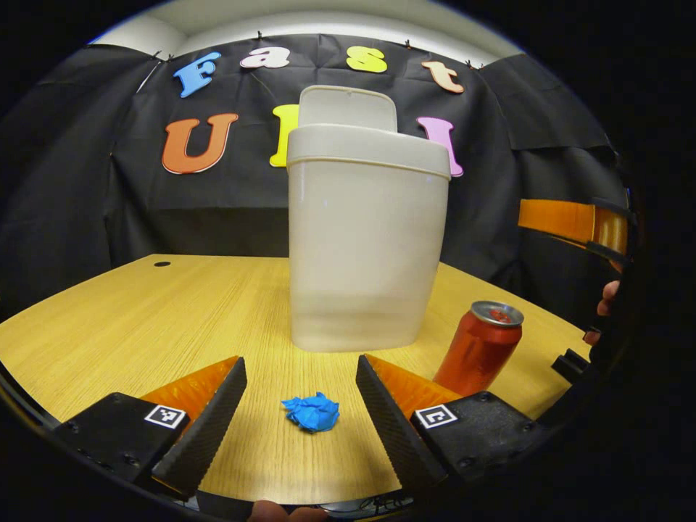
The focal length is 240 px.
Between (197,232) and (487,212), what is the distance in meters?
1.032

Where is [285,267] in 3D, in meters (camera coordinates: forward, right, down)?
(0.623, -0.173, 0.019)

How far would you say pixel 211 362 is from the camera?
0.657 ft

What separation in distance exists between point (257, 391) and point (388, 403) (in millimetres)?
148

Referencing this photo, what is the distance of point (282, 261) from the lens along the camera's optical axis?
0.674 m

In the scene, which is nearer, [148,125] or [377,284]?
[377,284]

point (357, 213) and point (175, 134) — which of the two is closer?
point (357, 213)

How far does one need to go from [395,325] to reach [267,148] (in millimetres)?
682

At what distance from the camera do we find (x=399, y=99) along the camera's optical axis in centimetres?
65.7

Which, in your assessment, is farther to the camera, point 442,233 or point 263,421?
point 442,233

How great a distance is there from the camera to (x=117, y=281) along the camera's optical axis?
333mm

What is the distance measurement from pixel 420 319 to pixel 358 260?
123 millimetres

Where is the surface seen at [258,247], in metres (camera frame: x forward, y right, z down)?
(0.701, -0.285, -0.050)

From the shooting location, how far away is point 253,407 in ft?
0.503

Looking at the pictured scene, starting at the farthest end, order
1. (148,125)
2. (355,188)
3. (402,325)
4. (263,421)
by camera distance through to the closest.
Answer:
1. (148,125)
2. (402,325)
3. (355,188)
4. (263,421)

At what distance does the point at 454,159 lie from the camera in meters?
0.722

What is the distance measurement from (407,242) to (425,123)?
74.2 centimetres

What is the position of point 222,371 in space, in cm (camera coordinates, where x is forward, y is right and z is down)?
(10.7, -7.1, 7.5)

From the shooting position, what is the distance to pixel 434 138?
2.261 feet

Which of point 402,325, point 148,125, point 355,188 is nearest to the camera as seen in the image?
point 355,188

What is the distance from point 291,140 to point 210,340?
281mm

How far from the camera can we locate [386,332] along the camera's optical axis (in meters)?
0.264

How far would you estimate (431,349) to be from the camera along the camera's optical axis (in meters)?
0.272
